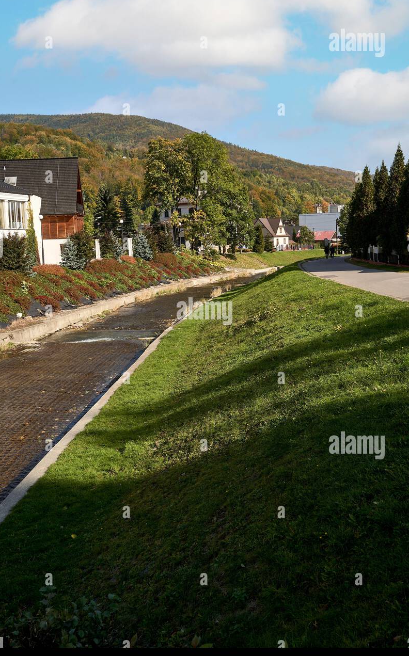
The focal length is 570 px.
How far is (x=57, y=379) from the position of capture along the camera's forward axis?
1915cm

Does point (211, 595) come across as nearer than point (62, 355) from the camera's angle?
Yes

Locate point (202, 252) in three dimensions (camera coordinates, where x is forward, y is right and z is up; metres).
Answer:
(77.58, -0.32, 10.40)

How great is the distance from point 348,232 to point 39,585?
60.9 m

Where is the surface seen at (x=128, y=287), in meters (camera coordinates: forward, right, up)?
(48.80, -6.57, 3.52)

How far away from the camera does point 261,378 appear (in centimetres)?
1288

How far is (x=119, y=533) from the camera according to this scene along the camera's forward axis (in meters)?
7.92

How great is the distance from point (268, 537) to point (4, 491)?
19.5ft

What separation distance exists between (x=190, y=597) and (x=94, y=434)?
699 cm

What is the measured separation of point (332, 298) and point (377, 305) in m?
3.76

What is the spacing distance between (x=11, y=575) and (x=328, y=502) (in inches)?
161

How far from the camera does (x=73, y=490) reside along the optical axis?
9.74m

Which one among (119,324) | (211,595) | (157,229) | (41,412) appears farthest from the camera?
(157,229)

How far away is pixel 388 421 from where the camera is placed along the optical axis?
765 centimetres

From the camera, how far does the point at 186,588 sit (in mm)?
6030

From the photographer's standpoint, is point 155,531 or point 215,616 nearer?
point 215,616

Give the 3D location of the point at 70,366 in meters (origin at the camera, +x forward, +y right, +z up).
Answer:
(21.15, -5.02, -1.45)

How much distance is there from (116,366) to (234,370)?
740cm

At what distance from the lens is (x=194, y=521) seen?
24.4 feet

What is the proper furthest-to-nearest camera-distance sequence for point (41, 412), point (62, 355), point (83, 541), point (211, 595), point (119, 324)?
point (119, 324) → point (62, 355) → point (41, 412) → point (83, 541) → point (211, 595)

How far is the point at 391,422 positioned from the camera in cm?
757

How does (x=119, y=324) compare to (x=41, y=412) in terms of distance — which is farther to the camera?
(x=119, y=324)

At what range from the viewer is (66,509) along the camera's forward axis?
29.5 ft
